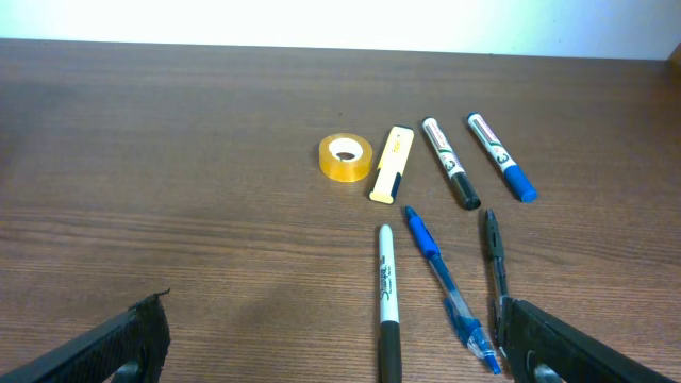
Suppose a lens blur is added that grows stronger with distance from the camera. Which of the tape roll or the blue pen near (469,329) would be less blurred?
[a] the blue pen [b] the tape roll
a
Looking at a see-through print of this image from the printed side, is the black pen near (495,246) to the left or right of the tape roll?
[a] right [b] left
a
Cutting a taut straight cable from the camera to each object, which object, the tape roll or the blue pen near (469,329), gets the longer cable?
[a] the tape roll [b] the blue pen
a
Suppose this picture is shown in a mirrored, selfie-style preview. Does the tape roll appear on the right or left side of the black pen near (495,246)?
[a] left [b] right
b
If you slide a card upward over the picture from the bottom, which of the black pen near (495,246) or the tape roll disappears later?
[a] the tape roll [b] the black pen
a
Suppose the blue pen near (469,329) were carried across to the other side of the gripper. Would the gripper then be to the right of it, as the camera sees it?
[a] yes [b] no
a
